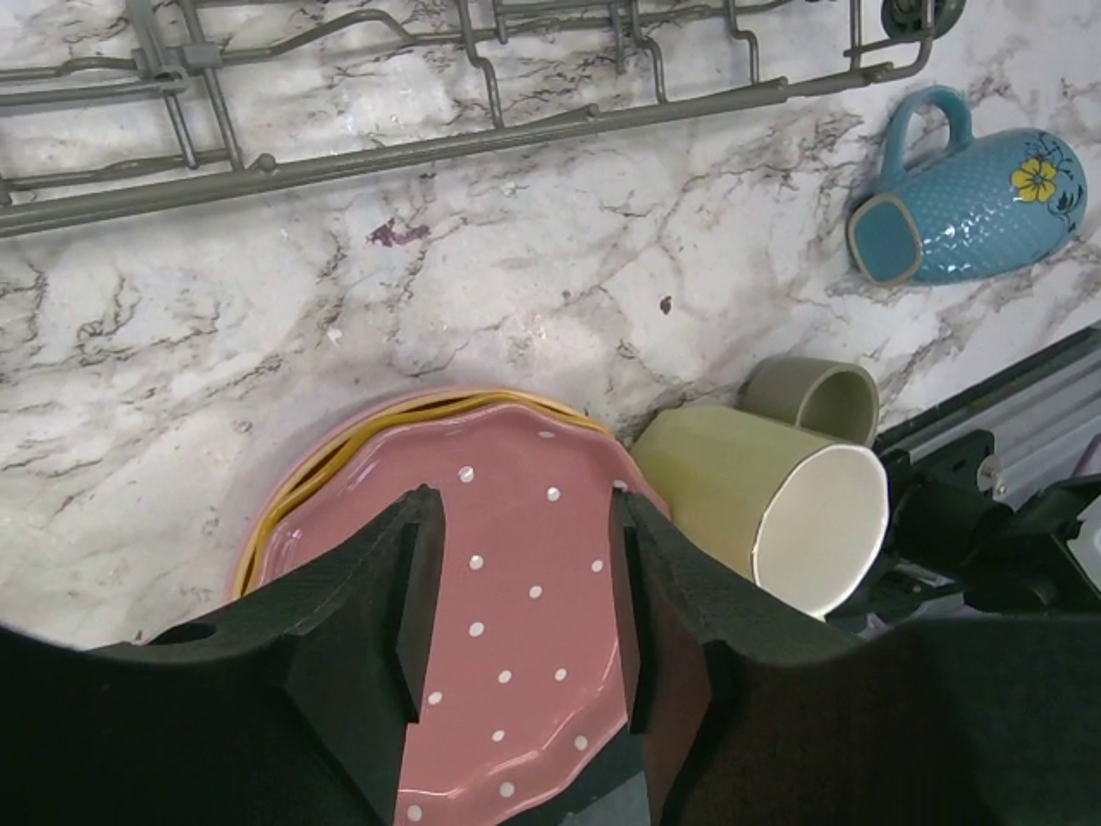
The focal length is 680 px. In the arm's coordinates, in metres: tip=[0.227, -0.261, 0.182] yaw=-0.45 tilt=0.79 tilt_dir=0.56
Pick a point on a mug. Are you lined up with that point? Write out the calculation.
Mug: pixel (988, 207)
Going straight down, the gripper lands at: (356, 386)
Error right in the image ≈ 0.322 m
Error up in the image ≈ 0.083 m
Image right, in the arm's axes = (cos(yaw), sin(yaw)) = (cos(-0.45), sin(-0.45)) = (0.900, -0.435)
Image up, in the arm's axes = (-sin(yaw), cos(yaw)) = (0.435, 0.900)
Move = error right × image right + error up × image up = 0.322 × (0.900, -0.435) + 0.083 × (0.435, 0.900) = (0.326, -0.065) m
Goal = tip + move = (0.227, -0.261) + (0.326, -0.065) = (0.553, -0.326) m
Length of the move = √(0.326² + (-0.065)²) = 0.332 m
Lined up (within 0.02 m)? 0.332 ≥ 0.02, so no
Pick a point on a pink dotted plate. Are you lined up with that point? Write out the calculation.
Pink dotted plate: pixel (522, 704)
Going straight down, the gripper lands at: (356, 386)
Error right in the image ≈ 0.057 m
Error up in the image ≈ -0.149 m
Image right, in the arm's axes = (cos(yaw), sin(yaw)) = (cos(-0.45), sin(-0.45)) = (0.900, -0.435)
Image up, in the arm's axes = (-sin(yaw), cos(yaw)) = (0.435, 0.900)
Move = error right × image right + error up × image up = 0.057 × (0.900, -0.435) + (-0.149) × (0.435, 0.900) = (-0.014, -0.159) m
Goal = tip + move = (0.227, -0.261) + (-0.014, -0.159) = (0.213, -0.420) m
Length of the move = √((-0.014)² + (-0.159)²) = 0.160 m
Lined up (within 0.02 m)? 0.160 ≥ 0.02, so no
